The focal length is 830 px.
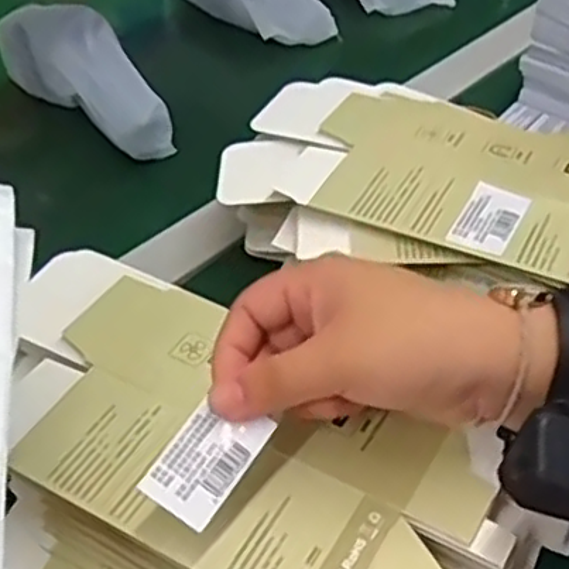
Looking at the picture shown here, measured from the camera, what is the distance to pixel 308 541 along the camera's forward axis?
1.071 feet

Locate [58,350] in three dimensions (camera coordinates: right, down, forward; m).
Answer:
(-0.109, 0.032, 0.415)

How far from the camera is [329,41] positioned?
74.4 centimetres

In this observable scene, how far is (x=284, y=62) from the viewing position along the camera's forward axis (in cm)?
74.9

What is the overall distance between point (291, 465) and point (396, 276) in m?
0.095

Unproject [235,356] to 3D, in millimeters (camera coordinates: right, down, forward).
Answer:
(-19, 29, 334)

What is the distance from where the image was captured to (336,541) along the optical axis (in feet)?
1.069

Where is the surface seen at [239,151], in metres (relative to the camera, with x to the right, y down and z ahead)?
(-0.026, -0.079, 0.502)

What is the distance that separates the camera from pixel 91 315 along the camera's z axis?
0.425 metres

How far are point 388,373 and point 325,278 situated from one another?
0.153 ft

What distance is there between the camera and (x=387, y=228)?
42.8 cm

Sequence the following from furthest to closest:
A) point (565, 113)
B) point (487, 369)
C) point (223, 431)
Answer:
1. point (565, 113)
2. point (223, 431)
3. point (487, 369)

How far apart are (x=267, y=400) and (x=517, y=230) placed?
175 millimetres

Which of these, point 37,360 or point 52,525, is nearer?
point 52,525

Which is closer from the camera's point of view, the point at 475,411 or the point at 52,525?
the point at 475,411

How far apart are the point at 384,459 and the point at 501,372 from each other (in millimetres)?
76

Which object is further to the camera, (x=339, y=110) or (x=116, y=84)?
(x=116, y=84)

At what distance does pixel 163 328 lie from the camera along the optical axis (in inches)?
16.45

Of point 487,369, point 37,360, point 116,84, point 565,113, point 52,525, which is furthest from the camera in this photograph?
point 565,113

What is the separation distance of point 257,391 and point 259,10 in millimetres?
472

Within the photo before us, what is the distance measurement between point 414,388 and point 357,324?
0.107ft

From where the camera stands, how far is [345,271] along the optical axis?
12.64 inches

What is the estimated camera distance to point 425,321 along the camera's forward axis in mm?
301
